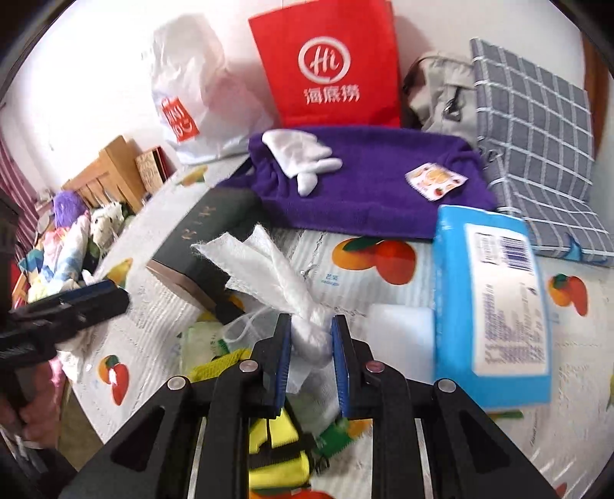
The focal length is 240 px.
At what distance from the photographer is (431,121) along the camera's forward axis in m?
0.311

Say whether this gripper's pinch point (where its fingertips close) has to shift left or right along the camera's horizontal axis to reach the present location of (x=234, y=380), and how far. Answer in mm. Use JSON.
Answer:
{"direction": "left", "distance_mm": 26}

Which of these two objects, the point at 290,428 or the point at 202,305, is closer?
the point at 290,428

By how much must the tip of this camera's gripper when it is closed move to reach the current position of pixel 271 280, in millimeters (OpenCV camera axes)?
(-24, -26, 1)

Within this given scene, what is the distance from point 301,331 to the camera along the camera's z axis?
0.104 m

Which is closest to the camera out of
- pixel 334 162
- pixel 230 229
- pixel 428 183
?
pixel 230 229

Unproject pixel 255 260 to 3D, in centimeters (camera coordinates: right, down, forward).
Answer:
(-3.3, -0.1, 13.5)

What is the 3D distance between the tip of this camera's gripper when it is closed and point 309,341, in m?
0.029

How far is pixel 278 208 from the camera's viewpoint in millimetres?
250

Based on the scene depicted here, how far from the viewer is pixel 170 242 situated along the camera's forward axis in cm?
20.5

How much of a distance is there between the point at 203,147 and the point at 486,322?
502 millimetres

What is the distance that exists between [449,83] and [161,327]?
520 millimetres

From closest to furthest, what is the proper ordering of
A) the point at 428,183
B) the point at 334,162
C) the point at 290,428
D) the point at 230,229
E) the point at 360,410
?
the point at 360,410
the point at 290,428
the point at 230,229
the point at 428,183
the point at 334,162

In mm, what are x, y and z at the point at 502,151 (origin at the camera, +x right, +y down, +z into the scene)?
(257, -149, 216)

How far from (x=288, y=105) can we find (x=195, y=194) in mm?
234

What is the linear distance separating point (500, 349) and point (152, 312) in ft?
1.095

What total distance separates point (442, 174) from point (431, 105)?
15.2 centimetres

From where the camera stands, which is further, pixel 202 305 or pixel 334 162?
pixel 334 162

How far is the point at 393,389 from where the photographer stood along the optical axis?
0.206 ft

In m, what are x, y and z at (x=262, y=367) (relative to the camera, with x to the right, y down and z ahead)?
(-0.017, 0.037, 0.076)

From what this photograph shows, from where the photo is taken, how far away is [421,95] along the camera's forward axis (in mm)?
294

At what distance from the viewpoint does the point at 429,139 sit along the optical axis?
0.302m

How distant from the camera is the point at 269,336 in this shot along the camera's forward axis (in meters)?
0.162

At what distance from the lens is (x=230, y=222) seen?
0.679ft

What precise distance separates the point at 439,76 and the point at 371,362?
0.411 metres

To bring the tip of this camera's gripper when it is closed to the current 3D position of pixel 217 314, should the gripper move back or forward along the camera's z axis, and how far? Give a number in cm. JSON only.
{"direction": "forward", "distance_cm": 5.6}
